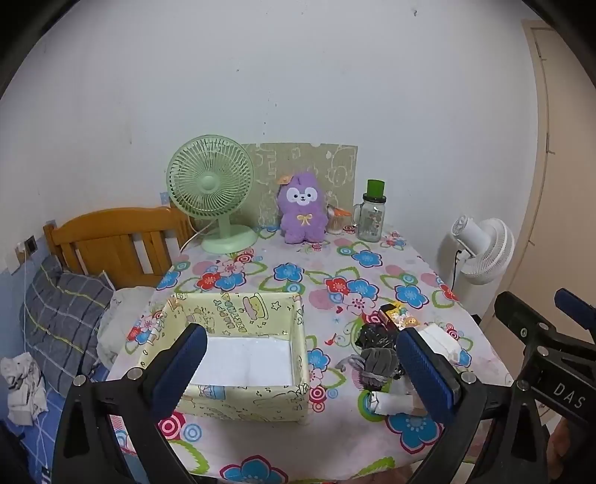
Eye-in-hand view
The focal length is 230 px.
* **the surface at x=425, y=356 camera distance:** 0.077 meters.
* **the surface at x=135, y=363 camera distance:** 0.287 meters.
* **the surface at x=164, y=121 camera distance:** 0.555 meters.
